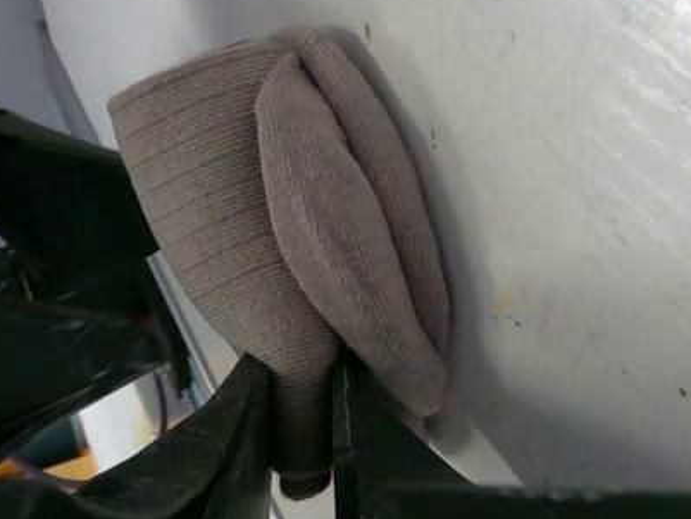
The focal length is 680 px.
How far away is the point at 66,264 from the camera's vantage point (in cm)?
22.3

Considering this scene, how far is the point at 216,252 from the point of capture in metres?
0.128

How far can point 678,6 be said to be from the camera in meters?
0.073

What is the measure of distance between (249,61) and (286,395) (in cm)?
6.4

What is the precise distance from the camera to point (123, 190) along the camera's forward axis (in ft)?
0.676

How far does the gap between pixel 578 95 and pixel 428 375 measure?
2.44 inches

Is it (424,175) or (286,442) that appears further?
(424,175)

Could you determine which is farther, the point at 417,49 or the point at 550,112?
the point at 417,49

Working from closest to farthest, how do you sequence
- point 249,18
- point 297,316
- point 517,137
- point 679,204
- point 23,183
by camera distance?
point 679,204 < point 517,137 < point 297,316 < point 249,18 < point 23,183

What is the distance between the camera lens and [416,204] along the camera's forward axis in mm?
126

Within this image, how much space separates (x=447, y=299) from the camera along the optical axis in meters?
0.132

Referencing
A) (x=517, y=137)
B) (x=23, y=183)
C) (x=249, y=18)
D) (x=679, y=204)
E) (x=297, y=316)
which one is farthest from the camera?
(x=23, y=183)

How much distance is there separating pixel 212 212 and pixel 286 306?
0.022 meters

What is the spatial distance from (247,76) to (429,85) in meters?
0.035

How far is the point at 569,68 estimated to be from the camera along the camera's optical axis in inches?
3.49

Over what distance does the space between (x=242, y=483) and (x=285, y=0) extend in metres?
0.118

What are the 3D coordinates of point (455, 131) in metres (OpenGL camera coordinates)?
(0.018, 0.021, -0.115)

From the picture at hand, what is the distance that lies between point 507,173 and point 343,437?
0.048 metres

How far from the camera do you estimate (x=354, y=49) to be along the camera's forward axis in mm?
135

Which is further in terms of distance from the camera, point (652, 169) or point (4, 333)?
point (4, 333)

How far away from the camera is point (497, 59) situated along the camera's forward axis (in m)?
0.100

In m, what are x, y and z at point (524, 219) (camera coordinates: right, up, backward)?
(0.028, 0.006, -0.106)

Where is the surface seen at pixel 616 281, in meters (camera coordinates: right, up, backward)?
(0.037, -0.003, -0.093)
